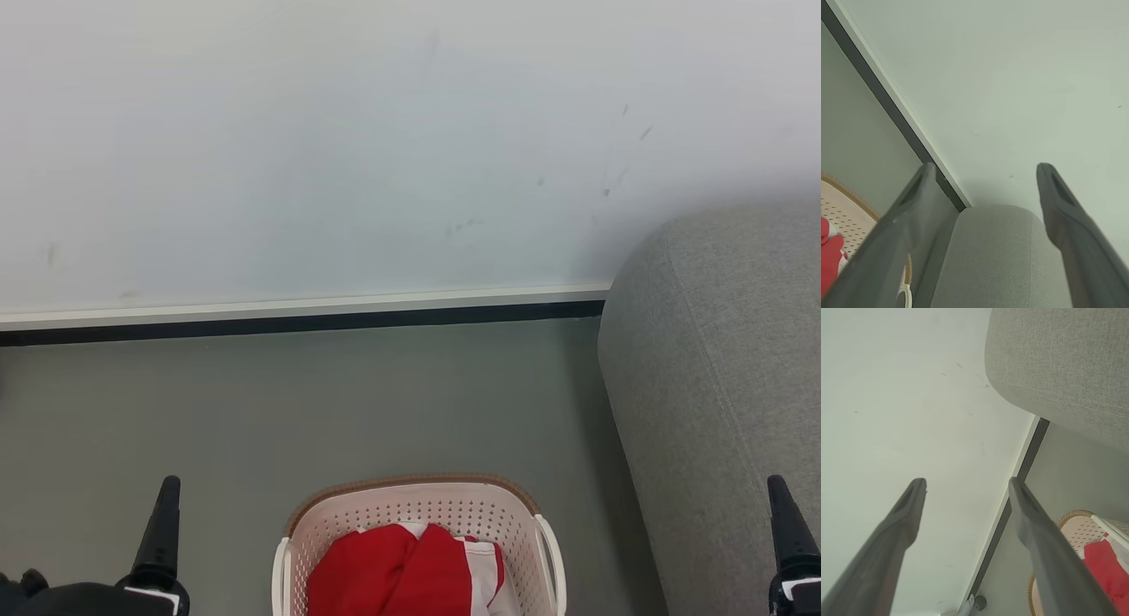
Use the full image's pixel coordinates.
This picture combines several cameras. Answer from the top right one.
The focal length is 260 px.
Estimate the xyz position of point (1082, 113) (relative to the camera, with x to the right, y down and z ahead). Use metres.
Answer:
(0.273, -0.103, 0.630)

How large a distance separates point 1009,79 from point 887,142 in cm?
38.7

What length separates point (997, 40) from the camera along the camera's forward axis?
0.56 metres

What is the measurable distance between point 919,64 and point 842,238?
415mm

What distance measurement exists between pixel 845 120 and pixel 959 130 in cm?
28.5

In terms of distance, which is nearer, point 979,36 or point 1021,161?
point 979,36

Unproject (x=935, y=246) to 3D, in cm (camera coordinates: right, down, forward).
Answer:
(-11.8, 27.8, 75.7)

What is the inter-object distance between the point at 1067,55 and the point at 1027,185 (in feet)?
1.29

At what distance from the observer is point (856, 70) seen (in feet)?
2.26

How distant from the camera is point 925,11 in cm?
54.9

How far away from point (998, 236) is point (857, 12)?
630mm

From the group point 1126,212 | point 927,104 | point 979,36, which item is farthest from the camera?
point 1126,212

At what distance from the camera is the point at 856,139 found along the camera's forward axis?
646 millimetres

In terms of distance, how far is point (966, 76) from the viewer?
0.62m

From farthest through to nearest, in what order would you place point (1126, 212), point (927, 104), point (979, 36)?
point (1126, 212), point (927, 104), point (979, 36)

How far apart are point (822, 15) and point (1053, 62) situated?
1.745 ft

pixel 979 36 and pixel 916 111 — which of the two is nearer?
pixel 979 36

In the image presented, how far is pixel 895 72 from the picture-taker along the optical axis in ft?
2.08

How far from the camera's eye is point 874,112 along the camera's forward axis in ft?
2.36

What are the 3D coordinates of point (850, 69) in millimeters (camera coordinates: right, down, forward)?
(-324, -222, 673)

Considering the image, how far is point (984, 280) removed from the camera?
22.68 inches

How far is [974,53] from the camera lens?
23.02 inches

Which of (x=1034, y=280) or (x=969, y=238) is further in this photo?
(x=969, y=238)
